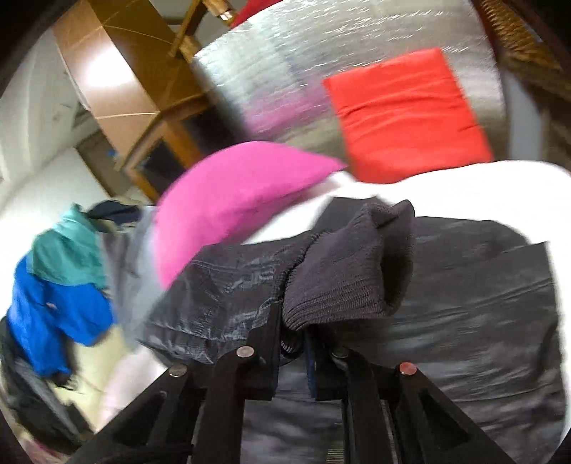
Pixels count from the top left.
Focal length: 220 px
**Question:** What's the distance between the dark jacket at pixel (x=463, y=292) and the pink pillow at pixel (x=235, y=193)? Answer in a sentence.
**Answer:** distance from the dark jacket at pixel (x=463, y=292) to the pink pillow at pixel (x=235, y=193) is roughly 347 millimeters

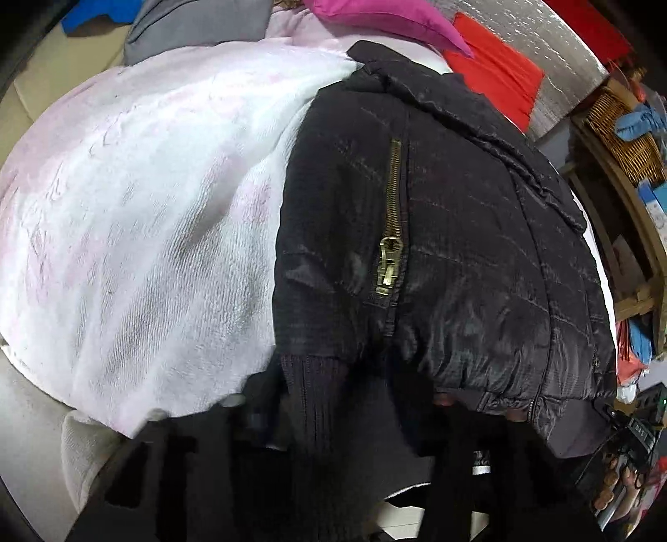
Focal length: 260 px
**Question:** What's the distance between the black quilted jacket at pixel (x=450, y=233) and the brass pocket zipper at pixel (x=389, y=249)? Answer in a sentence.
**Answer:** distance from the black quilted jacket at pixel (x=450, y=233) to the brass pocket zipper at pixel (x=389, y=249) is roughly 53 millimeters

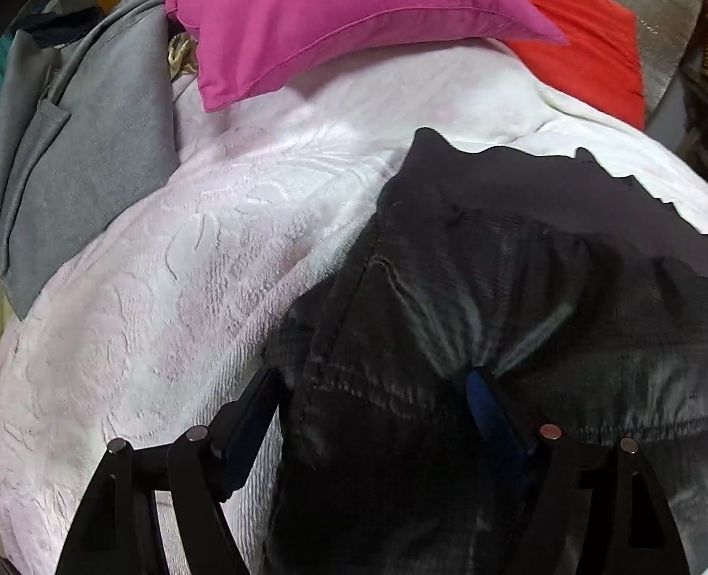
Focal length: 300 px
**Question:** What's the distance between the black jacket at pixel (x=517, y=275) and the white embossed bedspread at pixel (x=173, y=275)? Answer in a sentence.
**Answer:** distance from the black jacket at pixel (x=517, y=275) to the white embossed bedspread at pixel (x=173, y=275) is roughly 198 millimeters

